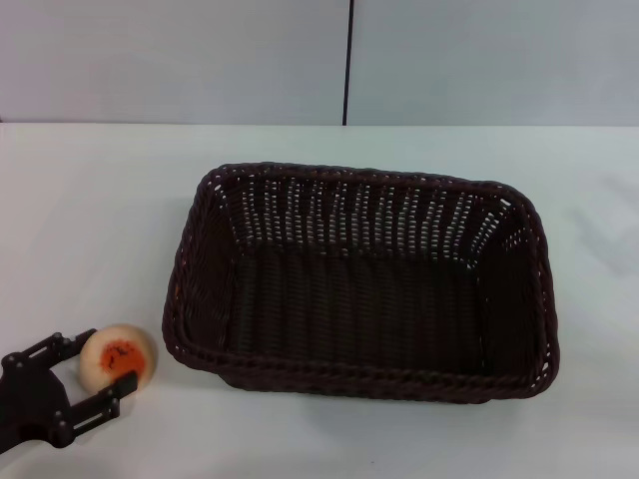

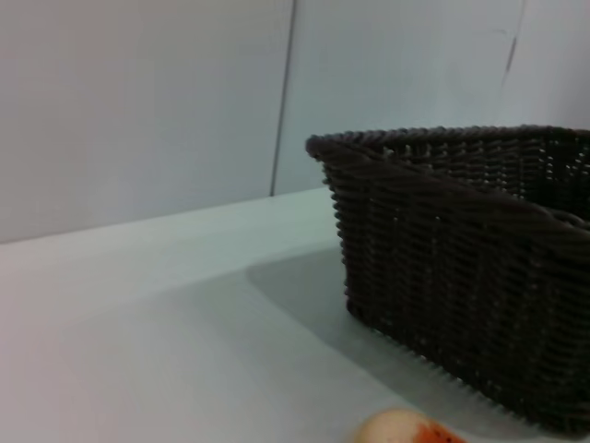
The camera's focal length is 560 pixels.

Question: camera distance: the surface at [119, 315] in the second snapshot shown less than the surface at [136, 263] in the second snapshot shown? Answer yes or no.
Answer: Yes

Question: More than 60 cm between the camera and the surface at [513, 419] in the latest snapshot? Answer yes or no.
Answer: No

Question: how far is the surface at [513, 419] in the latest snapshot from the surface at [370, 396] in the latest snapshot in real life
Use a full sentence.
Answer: The 3D distance between the surface at [370, 396] in the latest snapshot and the surface at [513, 419] in the latest snapshot comes to 9.0 cm.

